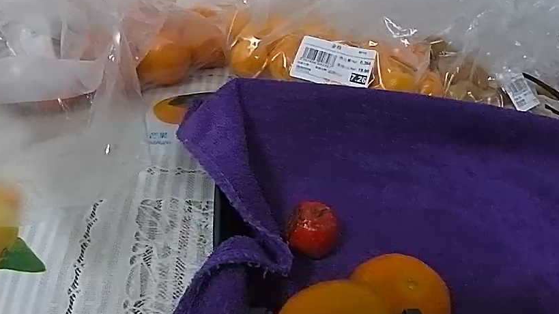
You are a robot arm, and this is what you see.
Suppose you stand behind the camera facing the same way. Which shoulder, right or left, is the purple towel located at (477, 183) farther from?
=> left
Dragging the purple towel located at (477, 183) to the right in the image: toward the centre or away from the centre?
=> away from the centre
